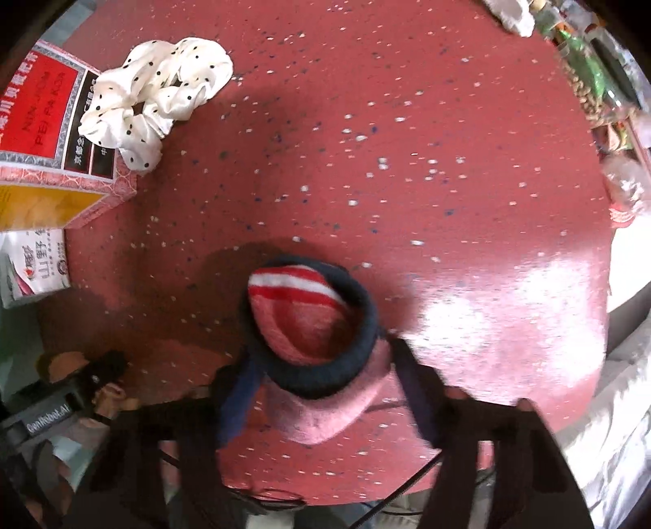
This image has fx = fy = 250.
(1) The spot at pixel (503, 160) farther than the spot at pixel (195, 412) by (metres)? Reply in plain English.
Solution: It's 0.036 m farther away.
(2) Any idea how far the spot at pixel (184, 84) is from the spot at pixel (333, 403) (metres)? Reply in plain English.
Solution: Close to 0.155 m.
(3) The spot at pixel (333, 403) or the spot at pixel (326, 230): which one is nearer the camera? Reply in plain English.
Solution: The spot at pixel (333, 403) is closest.
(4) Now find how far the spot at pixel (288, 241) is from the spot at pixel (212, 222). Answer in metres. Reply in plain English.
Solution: Looks like 0.039 m.
